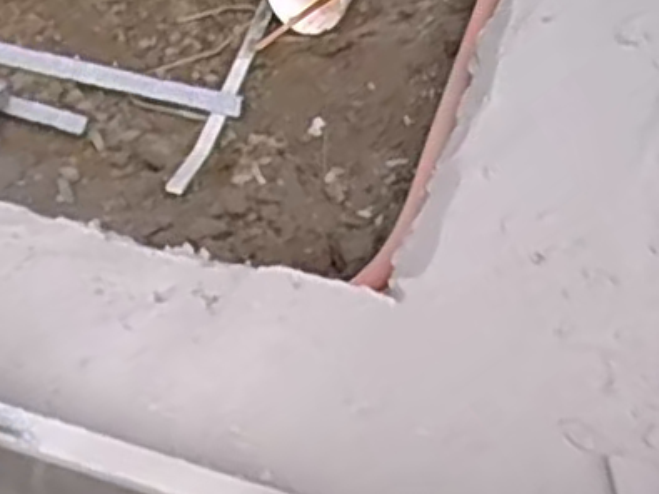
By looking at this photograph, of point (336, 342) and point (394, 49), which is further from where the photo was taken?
point (394, 49)

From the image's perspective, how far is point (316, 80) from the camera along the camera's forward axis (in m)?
0.913

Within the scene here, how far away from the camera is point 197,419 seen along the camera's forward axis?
0.542 meters

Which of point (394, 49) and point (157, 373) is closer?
point (157, 373)

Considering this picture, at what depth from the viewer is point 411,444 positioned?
0.539 m

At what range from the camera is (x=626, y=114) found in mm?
680

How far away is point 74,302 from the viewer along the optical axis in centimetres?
60.6

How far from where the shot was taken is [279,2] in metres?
0.940

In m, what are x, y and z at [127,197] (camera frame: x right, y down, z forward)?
(-0.173, -0.043, 0.861)

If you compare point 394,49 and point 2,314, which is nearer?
point 2,314

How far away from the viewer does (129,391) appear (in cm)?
55.7

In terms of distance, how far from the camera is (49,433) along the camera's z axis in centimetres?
51.4

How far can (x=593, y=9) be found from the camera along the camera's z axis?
29.26 inches

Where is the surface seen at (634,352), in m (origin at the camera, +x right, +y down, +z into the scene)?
(0.172, 0.060, 0.558)

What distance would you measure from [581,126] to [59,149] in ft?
1.518

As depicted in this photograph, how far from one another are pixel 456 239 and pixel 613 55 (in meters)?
0.208

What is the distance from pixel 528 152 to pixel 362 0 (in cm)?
37.6

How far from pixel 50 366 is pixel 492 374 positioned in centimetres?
25.1

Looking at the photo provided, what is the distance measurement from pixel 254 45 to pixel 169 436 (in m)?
0.497

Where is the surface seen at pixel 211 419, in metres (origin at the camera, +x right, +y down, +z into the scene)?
(-0.064, 0.093, 0.542)

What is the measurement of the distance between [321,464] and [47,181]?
448mm
